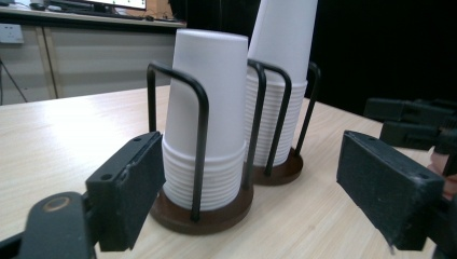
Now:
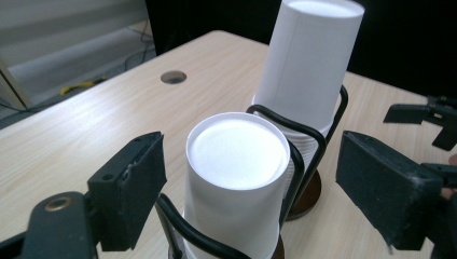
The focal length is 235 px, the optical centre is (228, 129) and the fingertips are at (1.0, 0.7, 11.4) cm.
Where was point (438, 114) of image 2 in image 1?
[412, 110]
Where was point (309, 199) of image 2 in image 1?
[289, 172]
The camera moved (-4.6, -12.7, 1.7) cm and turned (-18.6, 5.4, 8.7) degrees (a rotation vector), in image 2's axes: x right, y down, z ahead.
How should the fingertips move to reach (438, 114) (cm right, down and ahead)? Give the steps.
Same point in image 1: (412, 110)
Lens distortion: small
With the camera's turn undone = (412, 110) rotated by (18.6, -5.4, -8.7) degrees = (384, 5)
Parallax in y = 5 - 114 = -109 px
Pixels from centre = 5 - 129 = -124 px
Depth = (focal length * move down - pixels from centre * move ahead) / parallax = (235 * (-12.7) - (-124) * 1.7) / (-109) = (-2984.5 - (-210.8)) / (-109) = -2773.7 / (-109) = 25.4 cm
Right of the camera: about 22.9 cm
Down from the camera: about -1.6 cm
From the fingertips = (right, down, depth) - fingertips = (22.9, -1.6, 25.4) - (1.0, 0.7, 11.4) = (21.9, -2.3, 14.0) cm
Would closing now pinch that exact spot? no
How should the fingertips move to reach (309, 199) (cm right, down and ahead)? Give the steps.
Same point in image 1: (289, 172)
Lens distortion: small
With the camera's turn undone = (289, 172) rotated by (18.6, -5.4, -8.7) degrees = (266, 87)
Parallax in y = 87 - 199 = -112 px
Pixels from centre = 87 - 129 = -42 px
Depth = (focal length * move down - pixels from centre * move ahead) / parallax = (235 * (-12.7) - (-42) * 1.7) / (-112) = (-2984.5 - (-71.4)) / (-112) = -2913.1 / (-112) = 26.0 cm
Right of the camera = (x - centre x) * depth / focal length = (309 - 228) * 26.0 / 235 = 9.0 cm
Down from the camera = (y - centre y) * depth / focal length = (199 - 129) * 26.0 / 235 = 7.7 cm
From the fingertips = (right, down, depth) - fingertips = (9.0, 7.7, 26.0) - (1.0, 0.7, 11.4) = (8.0, 7.0, 14.6) cm
Would closing now pinch that exact spot? no
